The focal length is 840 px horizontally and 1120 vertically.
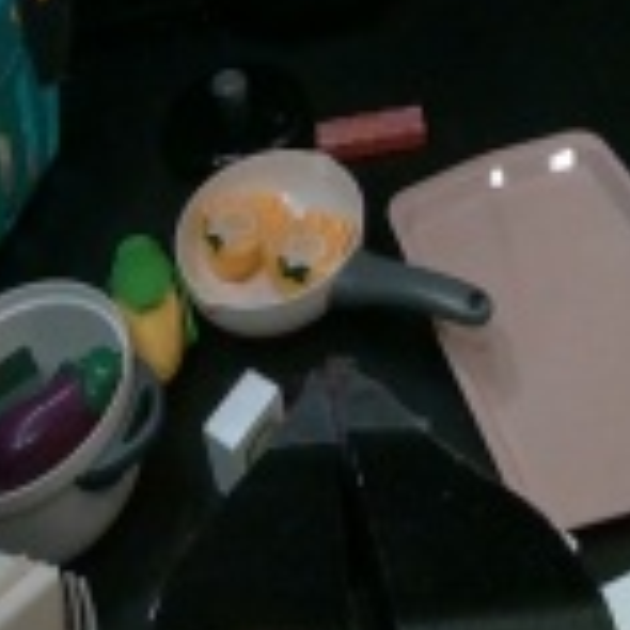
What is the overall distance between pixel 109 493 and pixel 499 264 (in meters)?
0.23

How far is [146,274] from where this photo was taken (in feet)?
1.49

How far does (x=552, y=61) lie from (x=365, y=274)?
22.5 centimetres

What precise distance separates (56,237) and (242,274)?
14.9 centimetres

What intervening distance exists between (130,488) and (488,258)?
0.715ft

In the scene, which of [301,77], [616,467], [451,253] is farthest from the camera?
[301,77]

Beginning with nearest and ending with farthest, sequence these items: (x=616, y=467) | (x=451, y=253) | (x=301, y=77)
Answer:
(x=616, y=467), (x=451, y=253), (x=301, y=77)

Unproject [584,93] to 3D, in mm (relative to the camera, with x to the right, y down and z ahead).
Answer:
(179, -111, 552)

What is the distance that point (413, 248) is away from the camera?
489 millimetres

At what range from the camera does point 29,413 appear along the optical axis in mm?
376

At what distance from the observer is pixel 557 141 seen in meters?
0.52

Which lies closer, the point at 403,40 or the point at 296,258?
the point at 296,258

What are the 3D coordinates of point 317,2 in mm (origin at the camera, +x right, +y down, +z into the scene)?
(2, -182, 644)

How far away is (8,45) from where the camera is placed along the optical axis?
1.633 feet

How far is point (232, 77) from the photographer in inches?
23.18

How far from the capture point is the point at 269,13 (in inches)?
25.65

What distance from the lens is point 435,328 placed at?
1.464 ft

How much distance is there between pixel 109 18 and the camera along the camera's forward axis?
70.5 centimetres

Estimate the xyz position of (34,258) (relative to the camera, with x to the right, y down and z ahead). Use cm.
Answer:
(-18.2, -2.8, 54.4)

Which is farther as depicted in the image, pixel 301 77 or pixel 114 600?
pixel 301 77

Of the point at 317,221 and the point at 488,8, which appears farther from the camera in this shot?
the point at 488,8

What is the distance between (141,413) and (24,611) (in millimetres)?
135

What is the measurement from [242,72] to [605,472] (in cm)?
35.6
